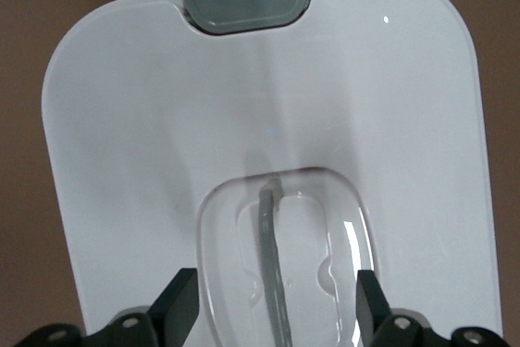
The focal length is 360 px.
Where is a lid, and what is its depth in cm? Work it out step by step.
Location: (348, 105)
Endpoints: (61, 210), (485, 152)
Size in the image = sqrt((485 - 61)^2 + (210 - 152)^2) = 428 px
Actual size: about 23.3 cm
Depth = focal length * actual size / size in the image = 360 * 23.3 / 428 = 19.6 cm
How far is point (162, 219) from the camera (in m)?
0.197
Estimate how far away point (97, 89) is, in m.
0.185
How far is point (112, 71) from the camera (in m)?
0.184
